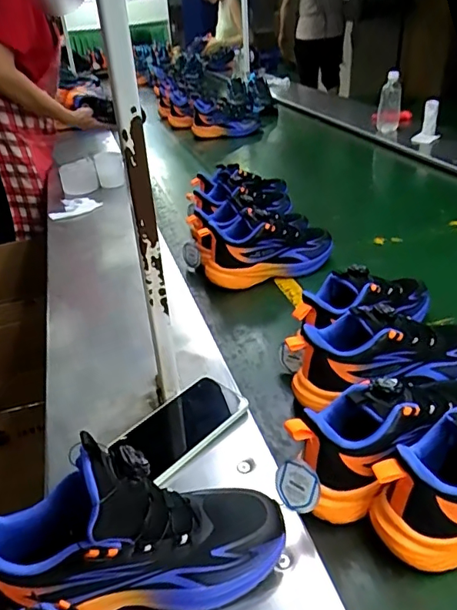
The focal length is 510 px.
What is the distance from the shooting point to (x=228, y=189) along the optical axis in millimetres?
1019

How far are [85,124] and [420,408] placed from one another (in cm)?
140.1

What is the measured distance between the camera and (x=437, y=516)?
41.9cm

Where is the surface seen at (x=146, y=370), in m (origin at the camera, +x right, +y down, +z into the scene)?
(-0.112, 0.089, 0.685)

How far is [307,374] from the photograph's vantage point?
59.5 centimetres

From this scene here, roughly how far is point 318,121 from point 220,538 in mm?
1744

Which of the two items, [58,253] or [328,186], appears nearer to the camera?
[58,253]

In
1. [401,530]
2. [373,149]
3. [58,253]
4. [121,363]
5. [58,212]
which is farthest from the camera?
[373,149]

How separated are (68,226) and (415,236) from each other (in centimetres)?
76.1

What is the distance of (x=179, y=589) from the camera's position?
0.390m

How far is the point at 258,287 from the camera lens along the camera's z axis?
90.2 cm

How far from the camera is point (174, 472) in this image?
0.516 metres

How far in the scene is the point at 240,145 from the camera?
173.8cm

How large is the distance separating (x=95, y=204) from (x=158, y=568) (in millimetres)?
990

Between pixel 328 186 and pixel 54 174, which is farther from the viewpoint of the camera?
pixel 328 186

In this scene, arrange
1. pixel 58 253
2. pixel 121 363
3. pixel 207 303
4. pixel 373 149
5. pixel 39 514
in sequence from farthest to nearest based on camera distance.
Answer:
pixel 373 149, pixel 58 253, pixel 207 303, pixel 121 363, pixel 39 514

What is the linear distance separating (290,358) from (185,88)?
1.692 m

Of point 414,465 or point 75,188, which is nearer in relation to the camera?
point 414,465

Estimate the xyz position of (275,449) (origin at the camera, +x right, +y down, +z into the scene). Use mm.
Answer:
(54, 164, 575)

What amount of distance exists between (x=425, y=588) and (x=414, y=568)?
0.72 inches

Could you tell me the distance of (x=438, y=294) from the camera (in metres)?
1.026

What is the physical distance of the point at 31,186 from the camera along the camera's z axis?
4.839 ft

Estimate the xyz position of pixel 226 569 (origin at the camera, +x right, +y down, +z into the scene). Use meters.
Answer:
(-0.002, 0.208, 0.392)
